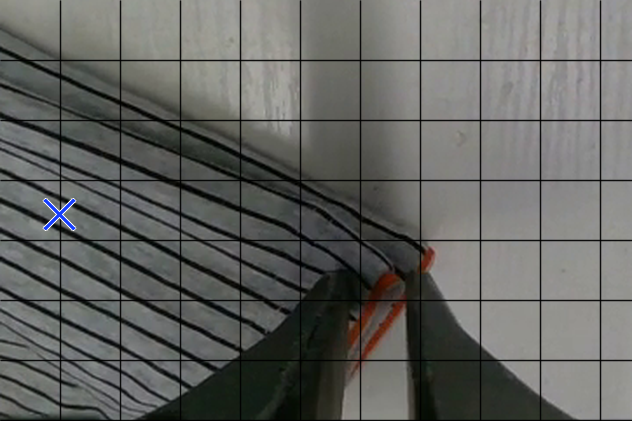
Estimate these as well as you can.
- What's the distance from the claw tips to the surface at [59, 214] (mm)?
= 76
